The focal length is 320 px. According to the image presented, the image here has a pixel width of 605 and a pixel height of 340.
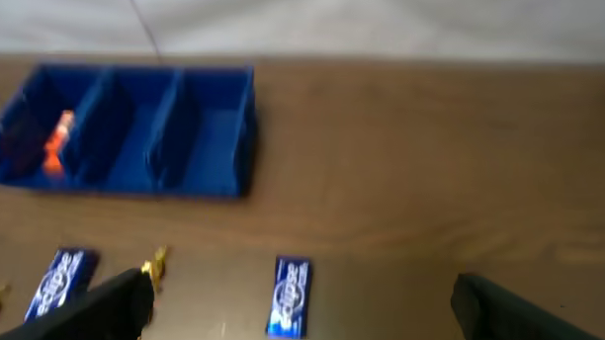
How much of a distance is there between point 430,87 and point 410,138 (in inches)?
4.51

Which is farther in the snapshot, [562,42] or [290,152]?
[562,42]

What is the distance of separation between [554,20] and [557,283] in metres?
0.385

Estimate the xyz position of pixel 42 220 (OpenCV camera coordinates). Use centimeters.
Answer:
(-31.8, 6.2, 39.5)

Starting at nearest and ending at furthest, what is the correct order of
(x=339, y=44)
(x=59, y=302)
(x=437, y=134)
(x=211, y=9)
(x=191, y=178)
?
1. (x=59, y=302)
2. (x=191, y=178)
3. (x=437, y=134)
4. (x=211, y=9)
5. (x=339, y=44)

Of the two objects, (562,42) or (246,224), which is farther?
(562,42)

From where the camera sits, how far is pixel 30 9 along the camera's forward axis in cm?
52.9

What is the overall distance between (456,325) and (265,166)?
285 mm

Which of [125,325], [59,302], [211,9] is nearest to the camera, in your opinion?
[125,325]

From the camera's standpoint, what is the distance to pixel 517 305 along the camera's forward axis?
0.250 ft

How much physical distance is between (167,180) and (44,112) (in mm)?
218

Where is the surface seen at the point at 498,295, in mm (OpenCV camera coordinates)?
(51, 32, 83)

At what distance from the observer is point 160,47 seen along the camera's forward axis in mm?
568

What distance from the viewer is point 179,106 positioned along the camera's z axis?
16.25 inches

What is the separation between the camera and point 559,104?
1.612 ft

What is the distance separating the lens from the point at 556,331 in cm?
6.7

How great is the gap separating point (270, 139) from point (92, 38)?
0.381 m

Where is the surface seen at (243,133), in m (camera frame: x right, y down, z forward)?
(-0.069, -0.042, 0.381)

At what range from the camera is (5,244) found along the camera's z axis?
38.0 centimetres

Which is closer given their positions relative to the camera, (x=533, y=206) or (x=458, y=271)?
(x=458, y=271)

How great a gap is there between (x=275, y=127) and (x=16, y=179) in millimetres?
333

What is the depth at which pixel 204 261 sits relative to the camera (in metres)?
0.367

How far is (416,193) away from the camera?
41.0 centimetres
